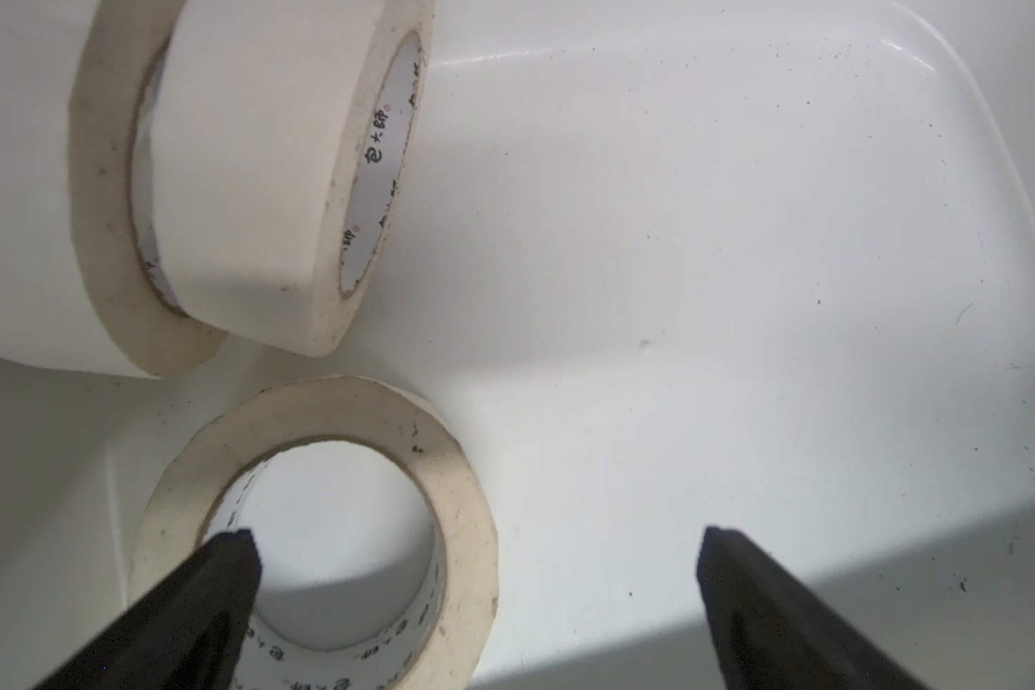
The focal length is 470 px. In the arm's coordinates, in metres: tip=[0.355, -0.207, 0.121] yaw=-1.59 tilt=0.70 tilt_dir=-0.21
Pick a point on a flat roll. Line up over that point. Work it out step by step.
Flat roll: pixel (455, 494)
Going straight down, the gripper lands at: (442, 488)
Error right in the picture ≈ 0.004 m
Error up in the picture ≈ -0.002 m
Picture right, in the arm's axes = (cos(yaw), sin(yaw)) = (cos(-1.59), sin(-1.59)) = (-0.019, -1.000)
Picture up, in the arm's axes = (-sin(yaw), cos(yaw)) = (1.000, -0.019)
Move = error right × picture right + error up × picture up = 0.004 × (-0.019, -1.000) + (-0.002) × (1.000, -0.019) = (-0.002, -0.004) m
New position = tip + move = (0.355, -0.207) + (-0.002, -0.004) = (0.353, -0.211) m
Length of the move = √((-0.002)² + (-0.004)²) = 0.004 m
Lined up before moving (within 0.02 m)? 0.004 < 0.02, so yes
